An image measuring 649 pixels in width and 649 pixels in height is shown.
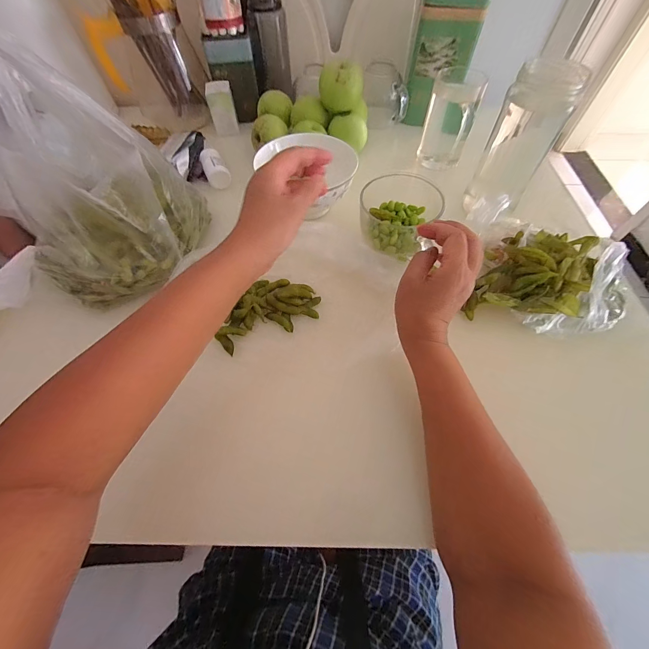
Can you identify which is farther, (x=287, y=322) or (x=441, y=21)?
(x=441, y=21)

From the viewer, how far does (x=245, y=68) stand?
1.896 ft

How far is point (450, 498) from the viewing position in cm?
24.5

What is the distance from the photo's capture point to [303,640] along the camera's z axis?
12.97 inches

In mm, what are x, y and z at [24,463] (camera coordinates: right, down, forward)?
(-173, 80, 173)

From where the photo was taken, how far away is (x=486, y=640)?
19.7 centimetres

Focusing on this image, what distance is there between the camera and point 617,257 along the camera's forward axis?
0.336m

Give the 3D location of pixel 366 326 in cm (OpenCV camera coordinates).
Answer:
(5.2, 0.3, 36.8)

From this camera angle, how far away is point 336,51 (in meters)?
0.633

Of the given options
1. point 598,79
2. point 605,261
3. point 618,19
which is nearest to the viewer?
point 605,261

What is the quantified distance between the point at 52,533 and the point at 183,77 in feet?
2.471

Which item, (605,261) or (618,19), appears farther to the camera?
(618,19)

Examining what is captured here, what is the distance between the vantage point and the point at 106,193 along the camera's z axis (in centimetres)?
31.5

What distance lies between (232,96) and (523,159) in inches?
21.61

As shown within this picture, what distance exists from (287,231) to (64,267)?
0.920ft

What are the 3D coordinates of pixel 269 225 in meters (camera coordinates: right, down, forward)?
(-0.045, -0.081, 0.246)

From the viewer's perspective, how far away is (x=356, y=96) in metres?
0.521

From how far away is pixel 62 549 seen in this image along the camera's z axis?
17.7 centimetres

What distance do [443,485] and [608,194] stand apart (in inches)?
97.28

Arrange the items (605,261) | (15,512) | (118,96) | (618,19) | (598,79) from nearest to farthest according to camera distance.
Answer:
(15,512)
(605,261)
(118,96)
(618,19)
(598,79)

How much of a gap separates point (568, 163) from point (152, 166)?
2521 mm

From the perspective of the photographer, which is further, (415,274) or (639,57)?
(639,57)

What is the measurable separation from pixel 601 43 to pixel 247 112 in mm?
2146
